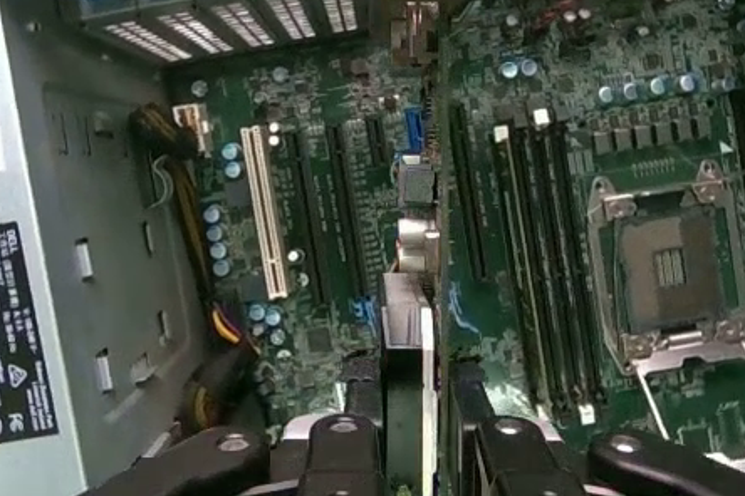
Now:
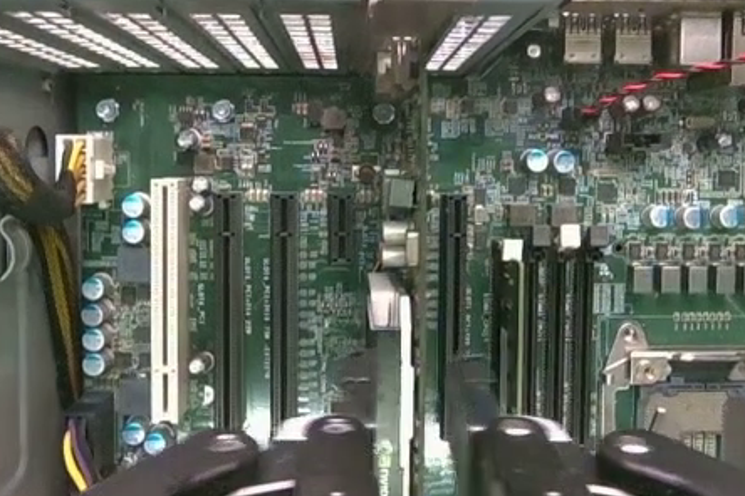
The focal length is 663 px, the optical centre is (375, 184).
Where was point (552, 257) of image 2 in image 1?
[532, 136]
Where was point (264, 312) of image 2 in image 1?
[333, 213]
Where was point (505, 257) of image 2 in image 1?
[497, 140]
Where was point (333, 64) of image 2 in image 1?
[353, 25]
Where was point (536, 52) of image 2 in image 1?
out of view
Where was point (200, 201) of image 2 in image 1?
[276, 140]
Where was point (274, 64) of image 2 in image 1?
[312, 33]
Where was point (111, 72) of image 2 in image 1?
[199, 61]
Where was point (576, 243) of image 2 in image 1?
[546, 121]
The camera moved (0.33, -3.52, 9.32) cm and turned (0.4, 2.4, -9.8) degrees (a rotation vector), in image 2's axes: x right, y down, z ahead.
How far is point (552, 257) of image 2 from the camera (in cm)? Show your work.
In image 1: (532, 136)
Lens distortion: small
Without the rotation = (532, 136) rotated by (-0.4, -2.4, 9.8) degrees = (508, 166)
Shift in y = 166 - 257 = -91 px
Pixels from centre = 166 - 184 = -18 px
Depth = (focal length · move down - pixels from centre · move ahead) / shift = (663 · (-3.52) - (-18) · 9.32) / (-91) = (-2333.76 - (-167.76)) / (-91) = -2166 / (-91) = 23.8 cm
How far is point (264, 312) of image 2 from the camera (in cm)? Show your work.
In image 1: (333, 213)
Lens distortion: small
Without the rotation = (333, 213) rotated by (-0.4, -2.4, 9.8) degrees = (300, 208)
Shift in y = 208 - 312 = -104 px
Pixels from centre = 208 - 184 = 24 px
Depth = (focal length · move down - pixels from centre · move ahead) / shift = (663 · (-3.52) - 24 · 9.32) / (-104) = (-2333.76 - 223.68) / (-104) = -2557.44 / (-104) = 24.6 cm
